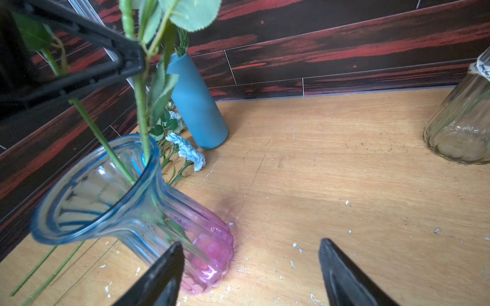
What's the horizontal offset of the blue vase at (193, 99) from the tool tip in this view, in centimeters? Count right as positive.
-12.9

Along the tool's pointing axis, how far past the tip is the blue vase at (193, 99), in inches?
13.2

